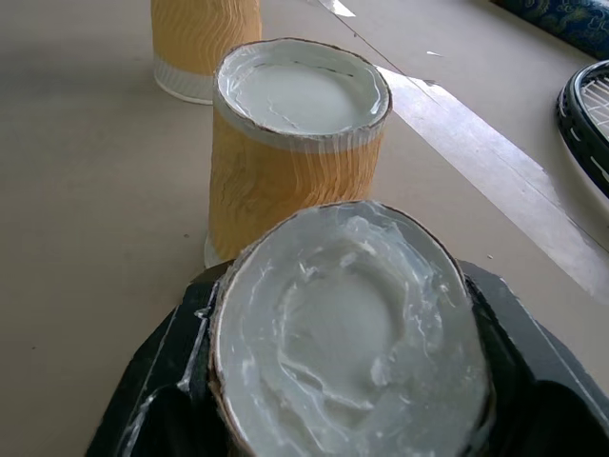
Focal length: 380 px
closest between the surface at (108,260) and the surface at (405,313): the surface at (405,313)
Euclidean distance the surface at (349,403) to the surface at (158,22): 21.7 cm
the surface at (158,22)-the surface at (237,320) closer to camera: the surface at (237,320)
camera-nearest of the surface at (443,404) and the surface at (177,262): the surface at (443,404)
